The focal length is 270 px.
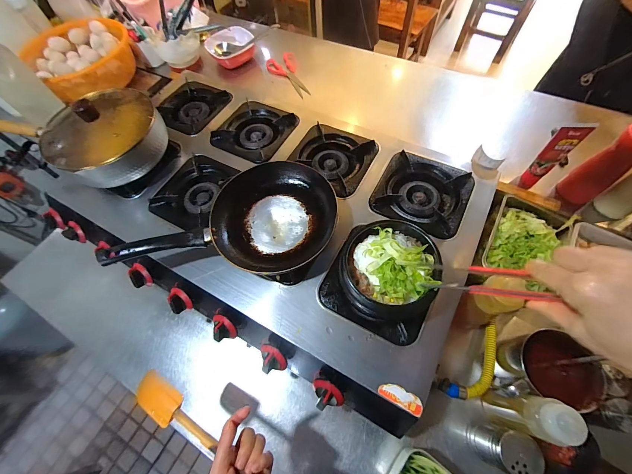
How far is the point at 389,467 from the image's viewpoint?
0.487m

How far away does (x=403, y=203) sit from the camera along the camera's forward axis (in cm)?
59.3

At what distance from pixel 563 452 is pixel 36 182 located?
189.0cm

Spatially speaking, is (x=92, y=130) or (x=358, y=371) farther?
(x=92, y=130)

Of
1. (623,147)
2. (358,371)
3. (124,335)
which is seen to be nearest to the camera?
(358,371)

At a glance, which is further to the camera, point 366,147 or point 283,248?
point 366,147

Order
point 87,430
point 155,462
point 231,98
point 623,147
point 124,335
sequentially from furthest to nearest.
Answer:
point 87,430 > point 155,462 > point 231,98 > point 124,335 > point 623,147

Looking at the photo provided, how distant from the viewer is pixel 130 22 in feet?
2.716

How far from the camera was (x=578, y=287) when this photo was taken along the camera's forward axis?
19.3 centimetres

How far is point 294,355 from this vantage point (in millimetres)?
497

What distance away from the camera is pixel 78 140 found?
0.657 meters

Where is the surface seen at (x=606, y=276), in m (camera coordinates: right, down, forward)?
(0.193, 0.026, 0.182)

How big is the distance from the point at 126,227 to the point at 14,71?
399 millimetres

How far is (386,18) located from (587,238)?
1933 mm

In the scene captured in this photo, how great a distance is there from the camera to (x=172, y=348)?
0.607 meters

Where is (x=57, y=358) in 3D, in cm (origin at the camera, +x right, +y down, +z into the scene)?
(-156.3, 73.5, 165.6)

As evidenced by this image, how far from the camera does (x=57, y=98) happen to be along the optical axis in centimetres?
71.5

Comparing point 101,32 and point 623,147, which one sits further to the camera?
point 101,32

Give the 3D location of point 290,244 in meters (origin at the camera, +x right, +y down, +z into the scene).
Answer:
(-0.050, 0.014, 0.526)

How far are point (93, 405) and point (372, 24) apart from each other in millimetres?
2408

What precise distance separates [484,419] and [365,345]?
290mm

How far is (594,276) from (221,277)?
50.4 cm

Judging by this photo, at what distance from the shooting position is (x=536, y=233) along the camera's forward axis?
0.600 m
